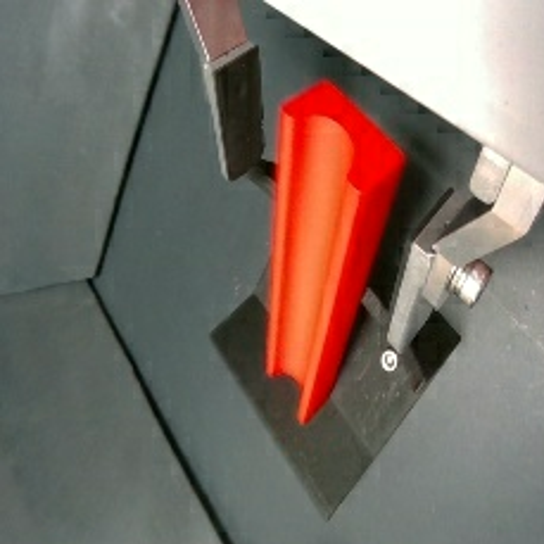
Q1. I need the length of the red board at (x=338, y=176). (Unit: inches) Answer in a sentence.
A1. The overall length of the red board at (x=338, y=176) works out to 5.7 inches.

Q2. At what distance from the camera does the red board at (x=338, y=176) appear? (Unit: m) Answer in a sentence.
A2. The camera is separated from the red board at (x=338, y=176) by 0.133 metres.

